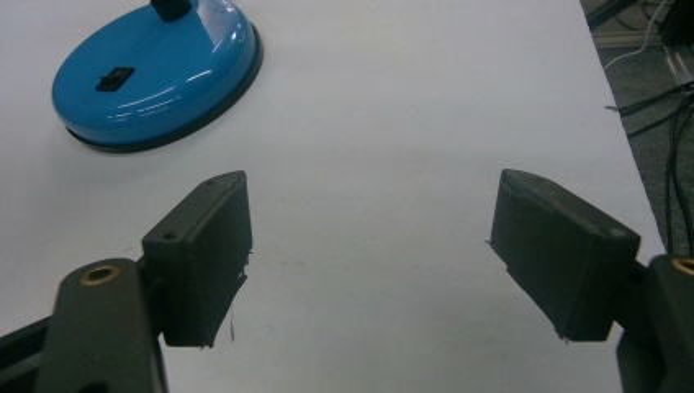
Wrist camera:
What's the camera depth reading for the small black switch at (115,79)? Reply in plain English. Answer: I'd say 0.213 metres.
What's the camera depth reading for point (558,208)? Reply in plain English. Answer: I'd say 0.078 metres.
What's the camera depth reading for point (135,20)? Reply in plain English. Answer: I'd say 0.258 metres.
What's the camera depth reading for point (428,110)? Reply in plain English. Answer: I'd say 0.191 metres.
